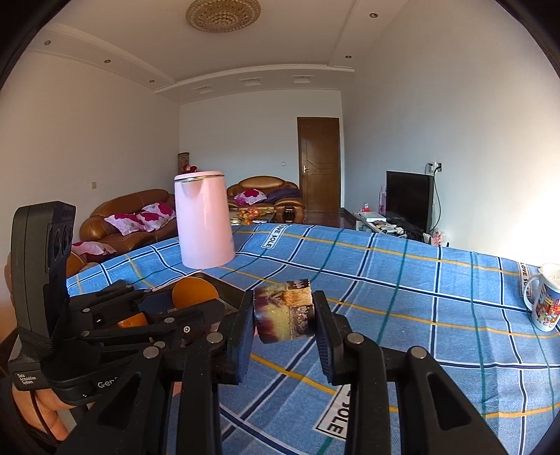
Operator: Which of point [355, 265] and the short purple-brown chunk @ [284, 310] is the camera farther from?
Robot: point [355, 265]
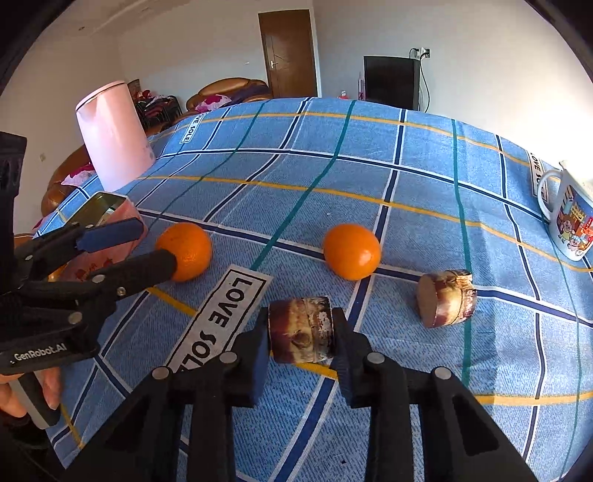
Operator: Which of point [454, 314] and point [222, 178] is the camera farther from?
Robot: point [222, 178]
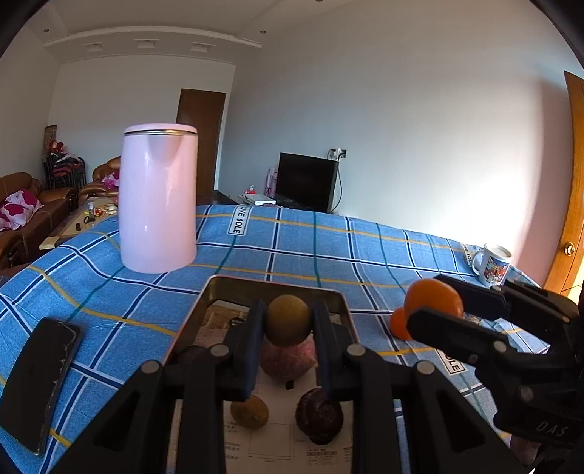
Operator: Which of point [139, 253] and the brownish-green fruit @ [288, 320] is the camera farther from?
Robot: point [139, 253]
